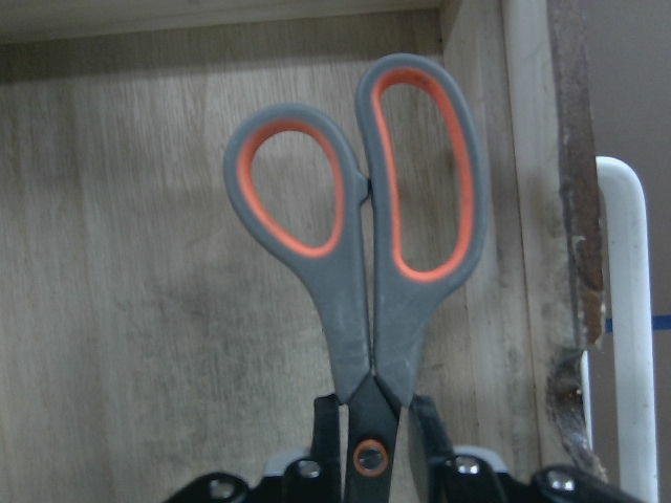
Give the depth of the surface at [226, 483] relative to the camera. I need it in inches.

4.2 in

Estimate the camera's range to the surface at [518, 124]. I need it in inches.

6.7 in

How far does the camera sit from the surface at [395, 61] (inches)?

5.5 in

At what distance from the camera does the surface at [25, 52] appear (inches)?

7.6 in

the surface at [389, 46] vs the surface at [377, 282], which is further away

the surface at [389, 46]

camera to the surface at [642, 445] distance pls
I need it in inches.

7.2 in

